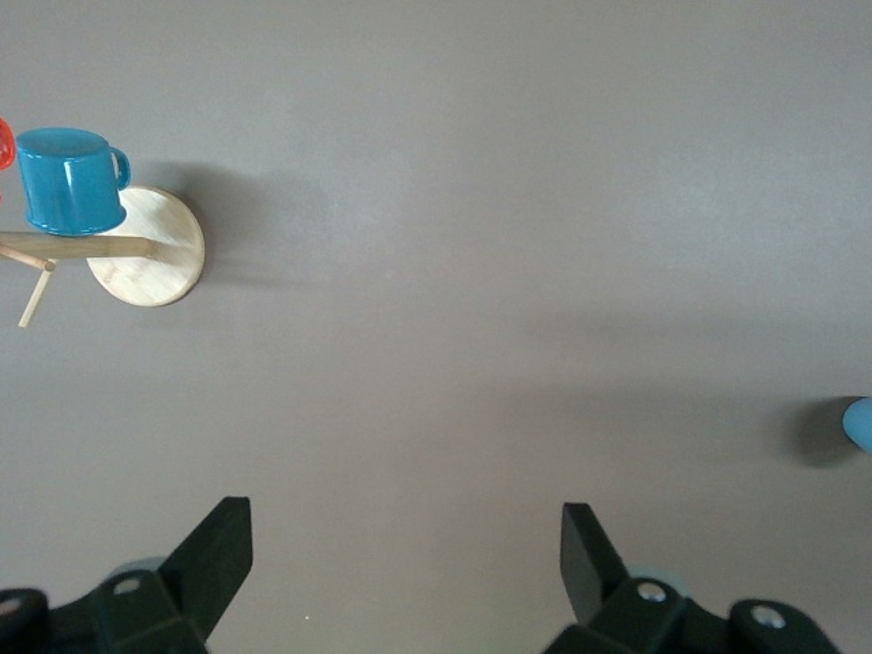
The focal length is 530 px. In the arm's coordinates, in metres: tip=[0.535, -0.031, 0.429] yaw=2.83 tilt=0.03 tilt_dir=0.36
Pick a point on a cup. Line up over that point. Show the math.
Cup: pixel (74, 173)
Where the gripper would land: (441, 346)
Gap right in the picture ≈ -0.291 m
Gap up in the picture ≈ 0.168 m
Picture right, in the arm's axes = (cos(yaw), sin(yaw)) = (cos(2.83), sin(2.83)) = (-0.952, 0.307)
Picture up, in the arm's axes = (-sin(yaw), cos(yaw)) = (-0.307, -0.952)
Move = gap right · picture right + gap up · picture up = -0.291 · (-0.952, 0.307) + 0.168 · (-0.307, -0.952) = (0.225, -0.249) m
New position = tip + move = (0.535, -0.031) + (0.225, -0.249) = (0.760, -0.280) m
Length of the move = √(0.225² + (-0.249)²) = 0.336 m
Lined up before the move (within 0.02 m)? 0.336 ≥ 0.02, so no
